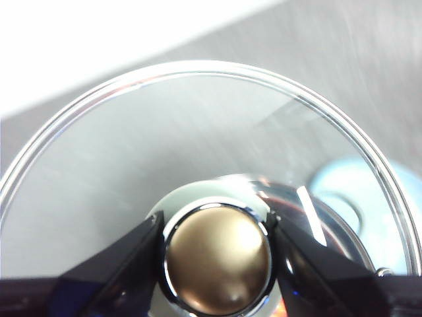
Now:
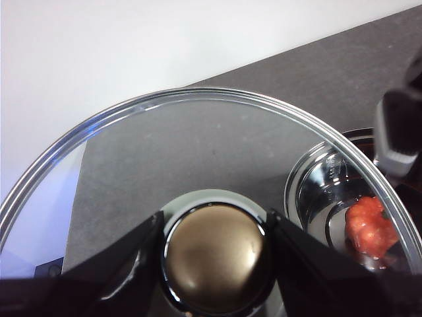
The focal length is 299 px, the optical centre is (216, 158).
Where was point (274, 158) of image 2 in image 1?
[126, 206]
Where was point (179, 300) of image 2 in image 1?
moved
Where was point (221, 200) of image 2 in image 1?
moved
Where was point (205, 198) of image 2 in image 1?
moved
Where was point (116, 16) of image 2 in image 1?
out of view
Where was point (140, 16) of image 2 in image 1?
out of view
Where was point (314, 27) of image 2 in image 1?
[155, 34]
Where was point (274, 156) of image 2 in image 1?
[126, 204]
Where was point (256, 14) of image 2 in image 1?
[78, 20]
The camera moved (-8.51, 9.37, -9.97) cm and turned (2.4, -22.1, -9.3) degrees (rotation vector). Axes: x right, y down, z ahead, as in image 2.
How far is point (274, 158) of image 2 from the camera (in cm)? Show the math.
Same point in image 1: (126, 206)
Lens distortion: small
Corrected for the turn = (126, 206) rotated by (-2.4, 22.1, 9.3) degrees = (236, 211)
Parallax in y = 211 − 158 = 53 px
Pixels from centre = 211 − 158 = 53 px
Depth = (focal length × move down − pixels from centre × move ahead) ÷ parallax = (299 × 9.37 − 53 × (-9.97)) ÷ 53 = (2801.63 − (-528.41)) ÷ 53 = 3330.04 ÷ 53 = 62.8 cm
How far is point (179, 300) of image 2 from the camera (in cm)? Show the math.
Same point in image 1: it moved, so can't triangulate
Estimated depth ≈ 10.0 cm
